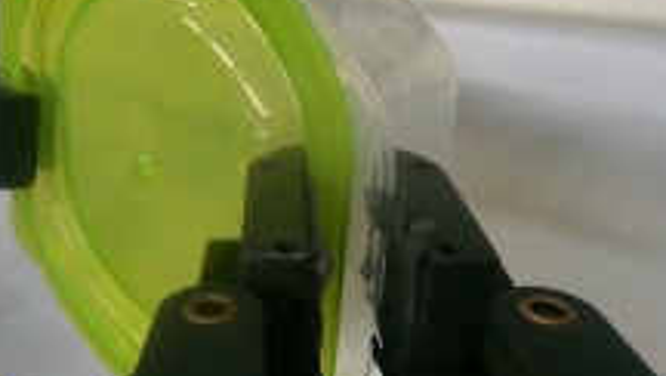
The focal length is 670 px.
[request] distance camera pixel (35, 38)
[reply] 15.3 centimeters
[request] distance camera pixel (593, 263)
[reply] 22.7 centimeters
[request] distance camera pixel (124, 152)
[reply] 14.5 centimeters
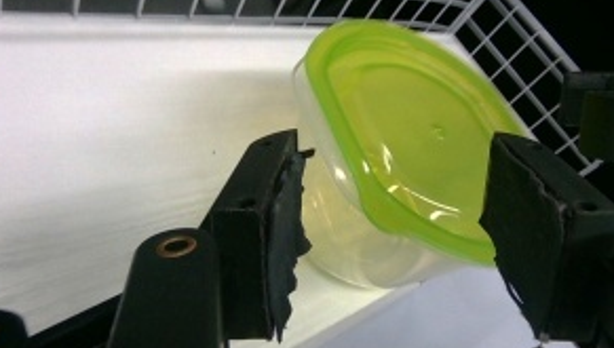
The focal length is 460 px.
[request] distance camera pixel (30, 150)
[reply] 35.4 centimeters
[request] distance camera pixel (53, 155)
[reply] 36.0 centimeters
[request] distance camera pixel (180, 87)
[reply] 45.2 centimeters
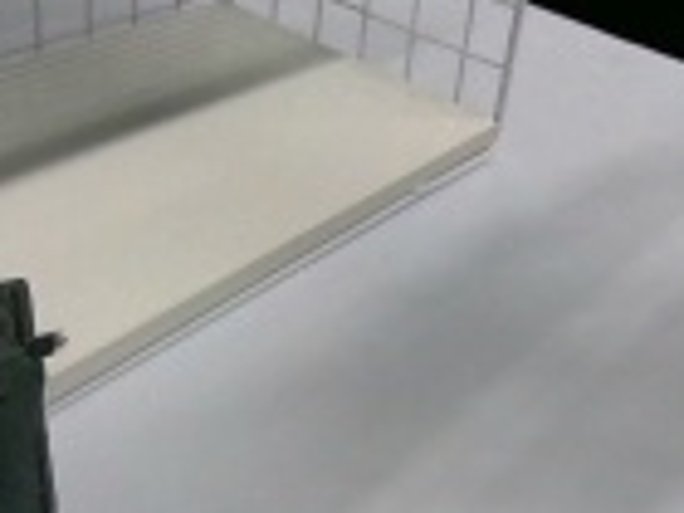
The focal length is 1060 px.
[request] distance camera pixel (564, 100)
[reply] 50.0 centimeters
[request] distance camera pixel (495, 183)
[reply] 42.3 centimeters
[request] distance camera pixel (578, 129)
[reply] 47.5 centimeters
